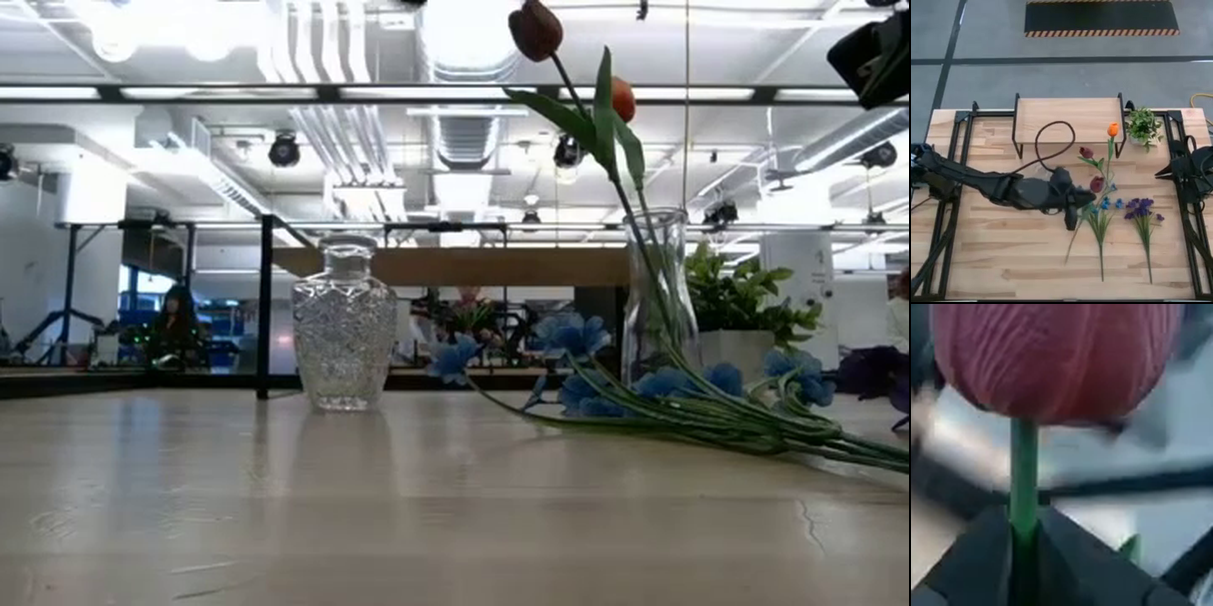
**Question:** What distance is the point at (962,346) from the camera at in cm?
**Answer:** 9.1 cm

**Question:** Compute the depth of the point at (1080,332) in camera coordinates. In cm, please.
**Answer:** 8.7 cm

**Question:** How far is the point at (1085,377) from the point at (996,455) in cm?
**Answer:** 60.4 cm

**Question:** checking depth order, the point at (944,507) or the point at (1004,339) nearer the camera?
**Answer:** the point at (1004,339)

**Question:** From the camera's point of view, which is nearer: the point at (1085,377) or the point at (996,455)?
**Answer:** the point at (1085,377)

